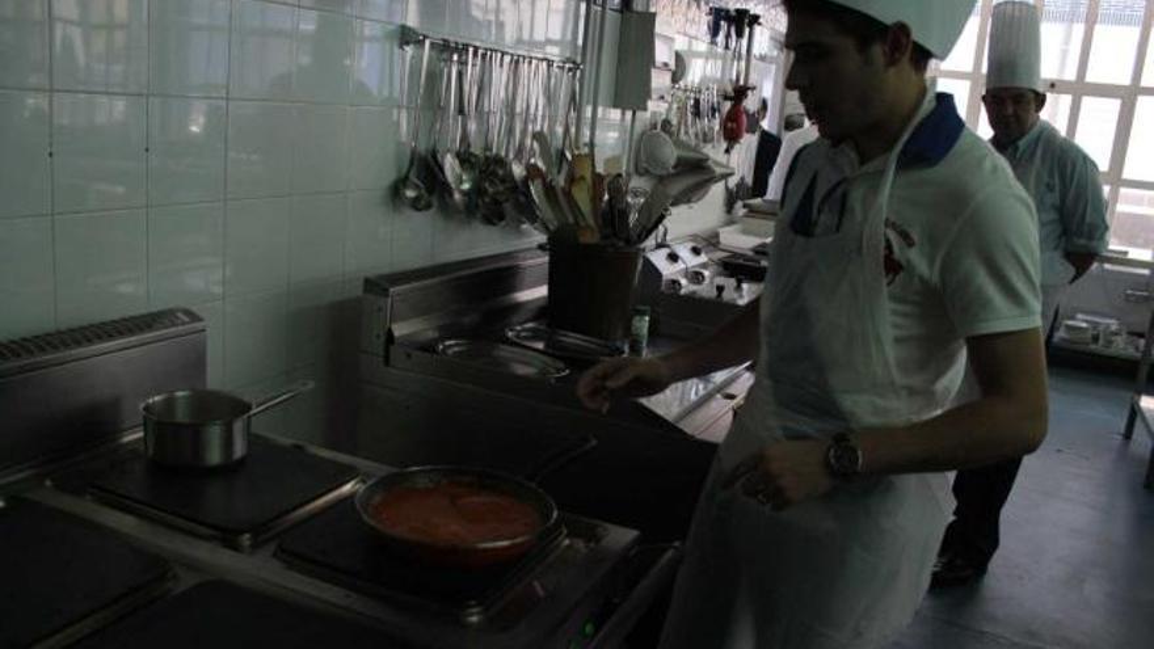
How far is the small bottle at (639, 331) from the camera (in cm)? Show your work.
Edge pixels: (642, 306), (636, 355)
Physical size ≈ 9.5 cm
Size in the image = √((642 − 636)² + (355 − 306)²) = 49 px
Focal length ≈ 960 px
Depth = focal length × physical size ÷ size in the image = 960 × 9.5 ÷ 49 = 186.1 cm
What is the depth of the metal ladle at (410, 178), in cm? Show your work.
Edge pixels: (423, 39), (419, 211)
Physical size ≈ 30.0 cm
Size in the image = √((423 − 419)² + (211 − 39)²) = 172 px
Depth = focal length × physical size ÷ size in the image = 960 × 30.0 ÷ 172 = 167.4 cm
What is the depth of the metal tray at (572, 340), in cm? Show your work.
Edge pixels: (511, 326), (620, 355)
Physical size ≈ 20.5 cm
Size in the image = √((620 − 511)² + (355 − 326)²) = 113 px
Depth = focal length × physical size ÷ size in the image = 960 × 20.5 ÷ 113 = 174.2 cm
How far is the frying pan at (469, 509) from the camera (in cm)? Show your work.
Edge pixels: (355, 500), (558, 523)
Physical size ≈ 21.7 cm
Size in the image = √((558 − 355)² + (523 − 500)²) = 204 px
Depth = focal length × physical size ÷ size in the image = 960 × 21.7 ÷ 204 = 102.1 cm
